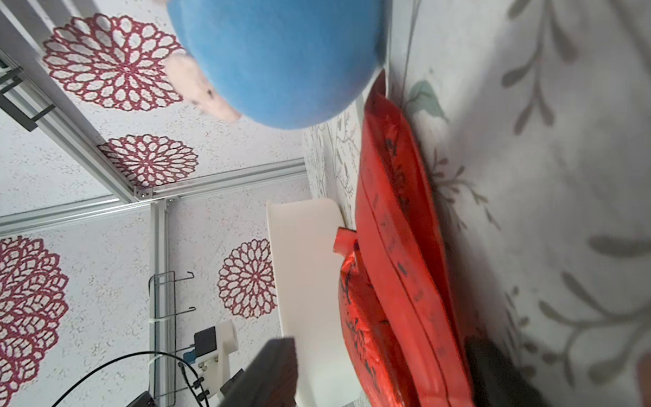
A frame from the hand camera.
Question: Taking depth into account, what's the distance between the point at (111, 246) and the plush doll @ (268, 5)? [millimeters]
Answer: Looks like 1005mm.

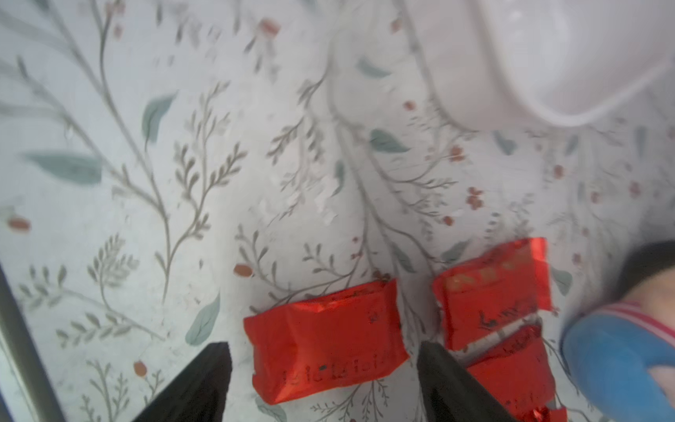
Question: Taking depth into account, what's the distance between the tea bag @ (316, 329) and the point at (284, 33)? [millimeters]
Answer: Looks like 165mm.

